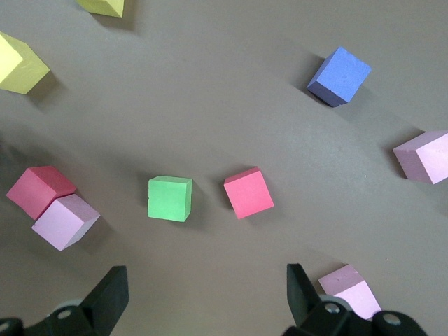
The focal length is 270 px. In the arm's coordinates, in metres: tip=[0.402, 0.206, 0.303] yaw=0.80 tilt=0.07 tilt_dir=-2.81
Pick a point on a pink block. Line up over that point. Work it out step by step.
Pink block: at (246, 188)
Spot straight below the gripper: (227, 194)
Error right in the image ≈ 0.028 m
Error up in the image ≈ 0.009 m
Image right, in the arm's axes = (cos(yaw), sin(yaw)) = (cos(0.80), sin(0.80)) = (0.697, 0.717)
Image up, in the arm's axes = (-sin(yaw), cos(yaw)) = (-0.717, 0.697)
Move = error right × image right + error up × image up = 0.028 × (0.697, 0.717) + 0.009 × (-0.717, 0.697) = (0.013, 0.026) m
New position = tip + move = (0.402, 0.206) + (0.013, 0.026) = (0.415, 0.232) m
Distance to move = √(0.013² + 0.026²) = 0.029 m
Lined up before moving (within 0.02 m)? 0.029 ≥ 0.02, so no
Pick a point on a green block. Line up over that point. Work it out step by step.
Green block: at (169, 192)
Spot straight below the gripper: (227, 194)
Error right in the image ≈ -0.090 m
Error up in the image ≈ 0.003 m
Image right, in the arm's axes = (cos(yaw), sin(yaw)) = (cos(0.80), sin(0.80)) = (0.697, 0.717)
Image up, in the arm's axes = (-sin(yaw), cos(yaw)) = (-0.717, 0.697)
Move = error right × image right + error up × image up = -0.090 × (0.697, 0.717) + 0.003 × (-0.717, 0.697) = (-0.065, -0.062) m
New position = tip + move = (0.402, 0.206) + (-0.065, -0.062) = (0.337, 0.144) m
Distance to move = √((-0.065)² + (-0.062)²) = 0.090 m
Lined up before moving (within 0.02 m)? 0.090 ≥ 0.02, so no
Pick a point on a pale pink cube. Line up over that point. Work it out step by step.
Pale pink cube: at (422, 157)
Spot straight below the gripper: (227, 194)
Error right in the image ≈ 0.287 m
Error up in the image ≈ 0.055 m
Image right, in the arm's axes = (cos(yaw), sin(yaw)) = (cos(0.80), sin(0.80)) = (0.697, 0.717)
Image up, in the arm's axes = (-sin(yaw), cos(yaw)) = (-0.717, 0.697)
Move = error right × image right + error up × image up = 0.287 × (0.697, 0.717) + 0.055 × (-0.717, 0.697) = (0.161, 0.244) m
New position = tip + move = (0.402, 0.206) + (0.161, 0.244) = (0.563, 0.450) m
Distance to move = √(0.161² + 0.244²) = 0.292 m
Lined up before moving (within 0.02 m)? 0.292 ≥ 0.02, so no
